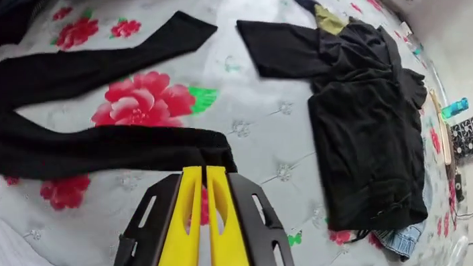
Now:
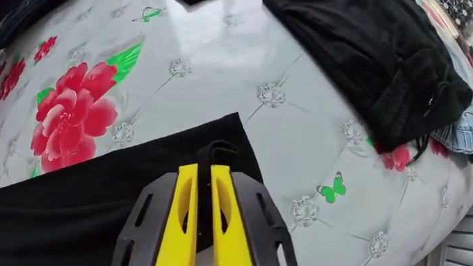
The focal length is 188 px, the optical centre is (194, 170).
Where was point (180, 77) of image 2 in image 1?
[238, 136]
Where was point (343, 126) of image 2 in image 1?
[314, 206]
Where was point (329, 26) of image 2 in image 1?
[339, 143]
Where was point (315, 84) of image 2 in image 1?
[310, 175]
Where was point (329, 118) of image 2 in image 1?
[308, 199]
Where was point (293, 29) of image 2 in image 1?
[316, 134]
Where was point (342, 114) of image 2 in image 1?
[317, 199]
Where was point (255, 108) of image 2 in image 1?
[271, 177]
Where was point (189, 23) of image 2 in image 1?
[257, 93]
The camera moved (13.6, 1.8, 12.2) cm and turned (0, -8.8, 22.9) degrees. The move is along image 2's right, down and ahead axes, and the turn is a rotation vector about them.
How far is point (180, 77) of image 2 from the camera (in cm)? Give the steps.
In image 1: (238, 136)
Lens distortion: too large to triangulate
Estimated depth ≈ 25.7 cm
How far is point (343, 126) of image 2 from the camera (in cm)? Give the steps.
In image 1: (314, 206)
Lens distortion: too large to triangulate
Estimated depth ≈ 20.9 cm
